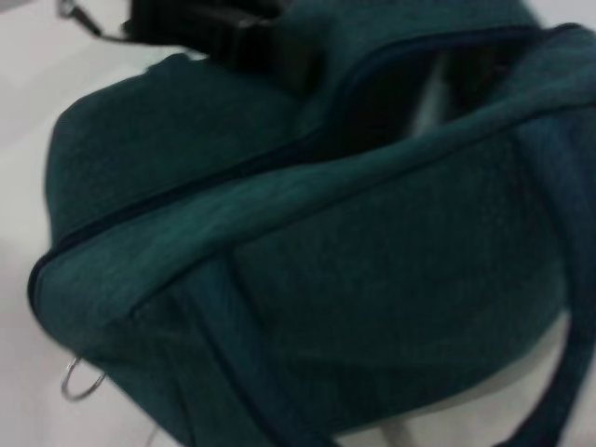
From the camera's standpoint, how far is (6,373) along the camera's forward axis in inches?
14.18

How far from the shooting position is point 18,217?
0.442m

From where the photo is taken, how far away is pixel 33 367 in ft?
1.184

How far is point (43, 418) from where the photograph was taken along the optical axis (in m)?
0.341

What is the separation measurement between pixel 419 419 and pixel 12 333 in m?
0.268

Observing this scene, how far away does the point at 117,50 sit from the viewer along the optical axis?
1.846 feet

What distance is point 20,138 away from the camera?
501 mm

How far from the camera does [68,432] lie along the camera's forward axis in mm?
334

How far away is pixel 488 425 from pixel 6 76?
0.532m

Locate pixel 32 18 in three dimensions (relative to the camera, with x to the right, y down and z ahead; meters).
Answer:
(-0.299, -0.228, 0.624)

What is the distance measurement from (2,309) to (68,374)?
0.079 meters

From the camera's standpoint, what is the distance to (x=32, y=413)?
0.344m

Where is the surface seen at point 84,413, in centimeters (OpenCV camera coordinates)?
(-13.2, 11.2, 34.0)

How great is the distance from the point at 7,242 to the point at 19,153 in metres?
0.100

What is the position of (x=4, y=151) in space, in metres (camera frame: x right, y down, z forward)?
(-0.260, -0.065, 0.493)

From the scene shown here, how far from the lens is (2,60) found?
58.2 cm

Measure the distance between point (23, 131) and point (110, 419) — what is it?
29.4cm
